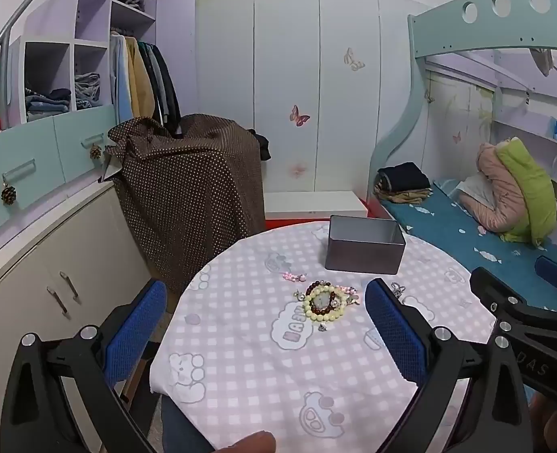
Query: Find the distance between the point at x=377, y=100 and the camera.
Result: 134.2cm.
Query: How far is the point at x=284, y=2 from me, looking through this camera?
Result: 103.1cm.
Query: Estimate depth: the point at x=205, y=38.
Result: 112.8cm.
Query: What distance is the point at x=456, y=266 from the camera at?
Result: 42.8cm.
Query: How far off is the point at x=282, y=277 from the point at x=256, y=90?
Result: 126.4cm.
